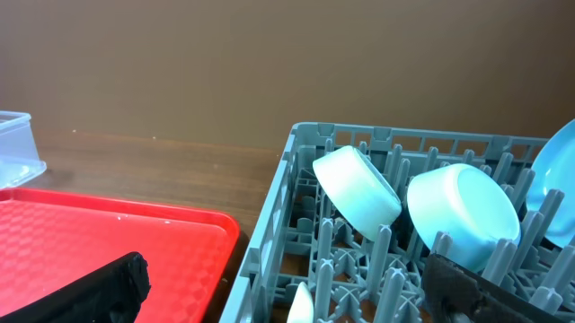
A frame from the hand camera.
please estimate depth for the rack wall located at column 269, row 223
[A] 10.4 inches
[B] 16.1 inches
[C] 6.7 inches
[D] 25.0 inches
[A]
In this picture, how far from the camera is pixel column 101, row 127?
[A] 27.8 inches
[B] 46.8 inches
[A]
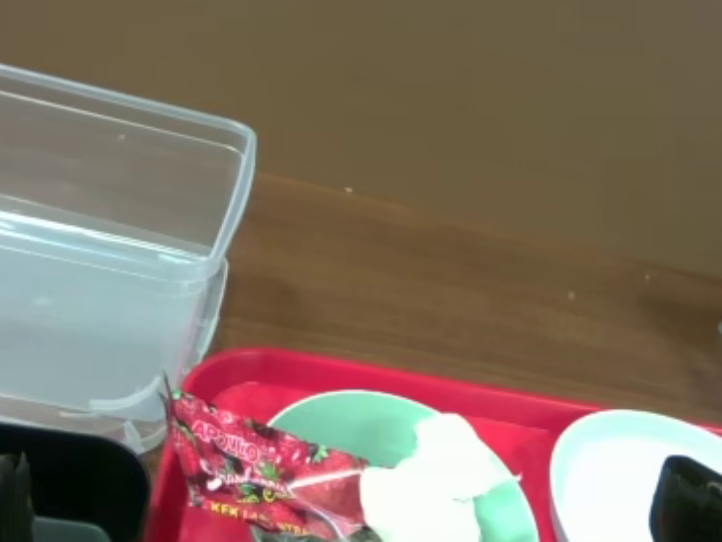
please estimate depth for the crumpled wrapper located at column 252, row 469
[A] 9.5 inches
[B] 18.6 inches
[A]
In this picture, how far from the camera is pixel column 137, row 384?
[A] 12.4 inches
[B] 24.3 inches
[A]
